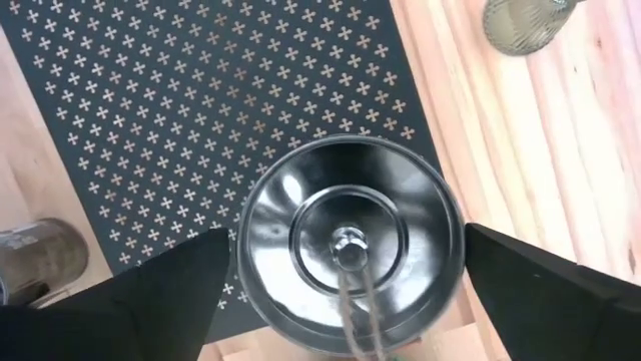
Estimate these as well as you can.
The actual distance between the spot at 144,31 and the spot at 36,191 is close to 0.278 metres.
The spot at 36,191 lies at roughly 0.348 metres from the camera.
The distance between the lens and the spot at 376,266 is 0.113 metres.
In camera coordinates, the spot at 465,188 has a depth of 0.326 metres.
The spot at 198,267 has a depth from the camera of 0.084 metres.
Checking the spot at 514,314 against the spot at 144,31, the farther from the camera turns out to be the spot at 144,31.
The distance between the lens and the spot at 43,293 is 0.314 metres.
